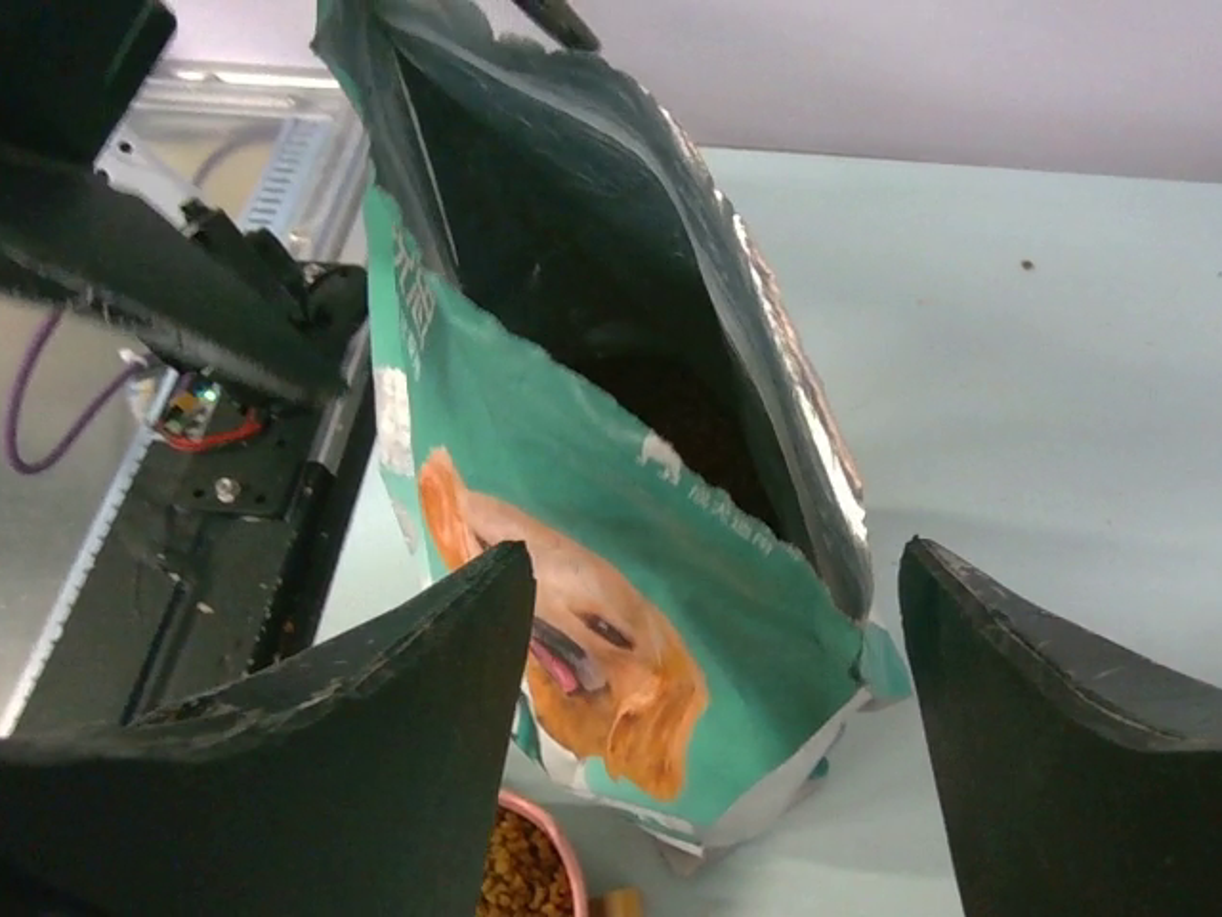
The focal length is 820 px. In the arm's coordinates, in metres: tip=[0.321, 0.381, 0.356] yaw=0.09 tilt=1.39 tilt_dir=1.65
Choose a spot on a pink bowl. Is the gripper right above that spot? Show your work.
Pink bowl: pixel (573, 870)
Where the gripper would land: (688, 791)
Offset right in the picture ≈ -0.053 m
Offset up in the picture ≈ -0.041 m
Picture right, in the arm's axes = (cos(yaw), sin(yaw)) = (cos(0.09), sin(0.09)) = (0.996, 0.090)
Picture up, in the arm's axes = (-sin(yaw), cos(yaw)) = (-0.090, 0.996)
Move = offset right * picture right + offset up * picture up = -0.053 * (0.996, 0.090) + (-0.041) * (-0.090, 0.996) = (-0.049, -0.046) m
Target = tip + move = (0.321, 0.381) + (-0.049, -0.046) = (0.272, 0.335) m
Distance to move = sqrt((-0.049)^2 + (-0.046)^2) = 0.067 m
Lined up (within 0.02 m)? 0.067 >= 0.02, so no
